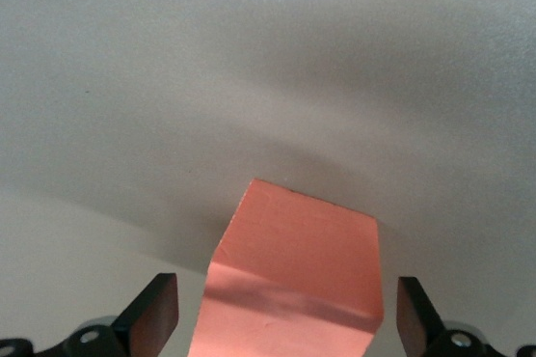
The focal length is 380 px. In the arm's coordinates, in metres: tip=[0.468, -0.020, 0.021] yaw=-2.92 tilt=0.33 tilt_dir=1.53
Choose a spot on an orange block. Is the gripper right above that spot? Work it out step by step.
Orange block: pixel (290, 295)
Going straight down, the gripper lands at: (288, 295)
Offset right in the picture ~ 0.005 m
Offset up in the picture ~ 0.029 m
Picture right, in the arm's axes = (cos(yaw), sin(yaw)) = (cos(-2.92), sin(-2.92)) = (-0.976, -0.220)
Picture up, in the arm's axes = (-sin(yaw), cos(yaw)) = (0.220, -0.976)
Move = offset right * picture right + offset up * picture up = 0.005 * (-0.976, -0.220) + 0.029 * (0.220, -0.976) = (0.002, -0.029) m
New position = tip + move = (0.468, -0.020) + (0.002, -0.029) = (0.470, -0.049) m
Length of the move = sqrt(0.002**2 + (-0.029)**2) = 0.029 m
Lined up (within 0.02 m)? 0.029 >= 0.02, so no
